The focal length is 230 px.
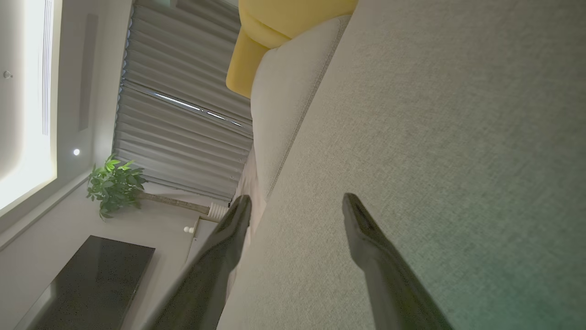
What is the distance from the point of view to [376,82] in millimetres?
214

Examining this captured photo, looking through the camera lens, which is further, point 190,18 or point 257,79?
point 190,18

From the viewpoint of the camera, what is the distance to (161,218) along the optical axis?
10.810 ft

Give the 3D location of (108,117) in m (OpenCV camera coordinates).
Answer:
(-2.748, -0.984, 3.273)

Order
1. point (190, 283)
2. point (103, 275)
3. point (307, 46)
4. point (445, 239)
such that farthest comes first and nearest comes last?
point (103, 275), point (307, 46), point (445, 239), point (190, 283)

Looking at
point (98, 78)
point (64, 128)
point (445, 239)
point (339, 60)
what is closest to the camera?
point (445, 239)

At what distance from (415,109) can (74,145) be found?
426.2cm

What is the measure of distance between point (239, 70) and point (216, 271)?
2.870 metres

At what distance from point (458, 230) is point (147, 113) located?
163.91 inches

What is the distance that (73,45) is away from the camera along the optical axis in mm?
2425

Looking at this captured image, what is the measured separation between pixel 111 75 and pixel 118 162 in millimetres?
1212

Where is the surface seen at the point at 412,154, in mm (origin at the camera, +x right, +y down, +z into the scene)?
(81, -20, 153)

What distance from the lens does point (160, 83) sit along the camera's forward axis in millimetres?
3244

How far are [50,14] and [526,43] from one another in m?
3.469

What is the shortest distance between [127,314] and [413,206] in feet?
9.375

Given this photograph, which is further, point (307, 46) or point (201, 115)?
point (201, 115)

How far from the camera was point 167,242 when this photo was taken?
9.797ft

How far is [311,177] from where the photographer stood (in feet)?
0.917

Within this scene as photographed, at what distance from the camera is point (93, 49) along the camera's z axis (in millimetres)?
2778

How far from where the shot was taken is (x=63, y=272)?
206.8 centimetres

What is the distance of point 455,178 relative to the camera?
12.4cm

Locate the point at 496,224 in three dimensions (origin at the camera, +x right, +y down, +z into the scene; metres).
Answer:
(0.095, 0.019, 0.102)

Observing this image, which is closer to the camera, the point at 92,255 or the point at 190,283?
the point at 190,283
